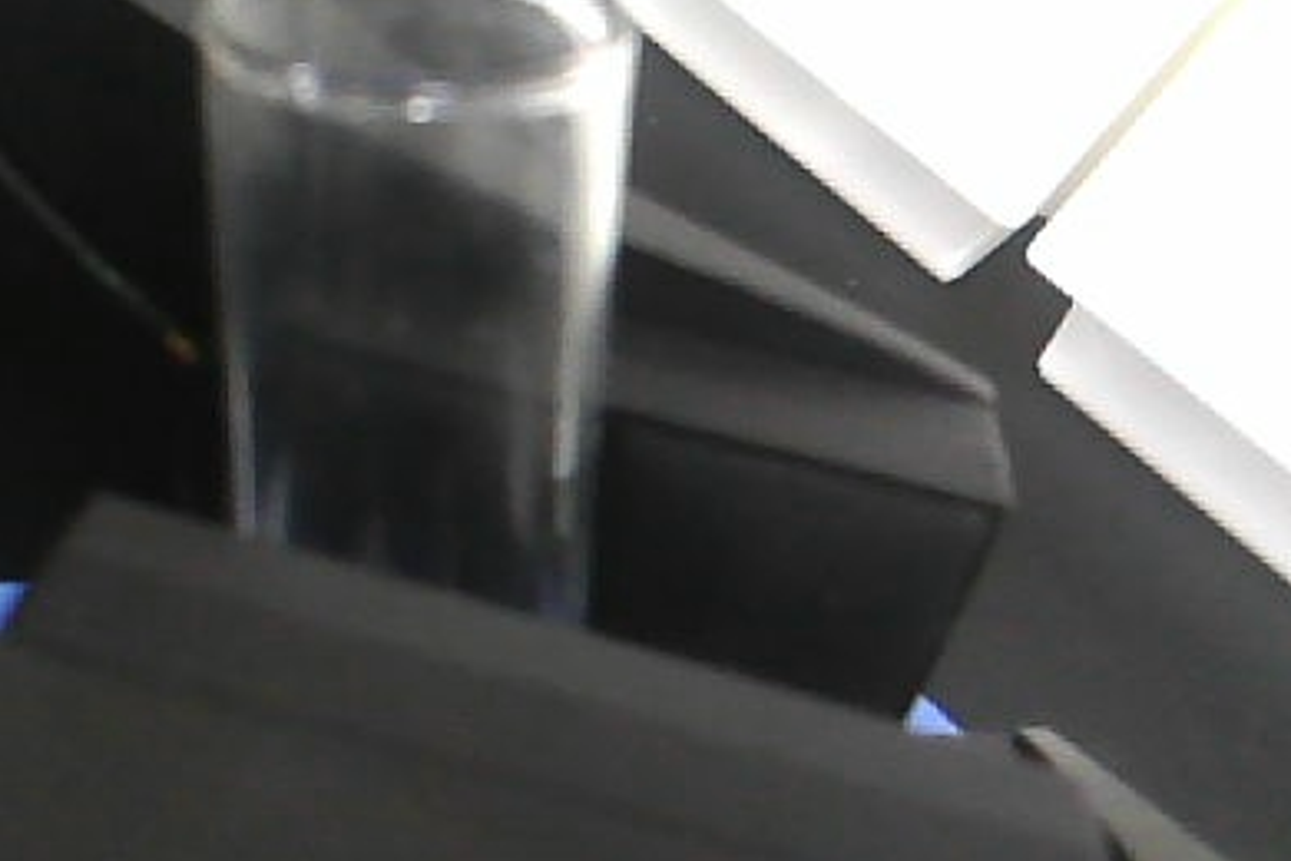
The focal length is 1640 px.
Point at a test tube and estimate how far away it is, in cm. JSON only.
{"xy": [418, 273], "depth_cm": 9.5}
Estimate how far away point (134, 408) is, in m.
0.127
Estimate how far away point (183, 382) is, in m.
0.128
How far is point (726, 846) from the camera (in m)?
0.067
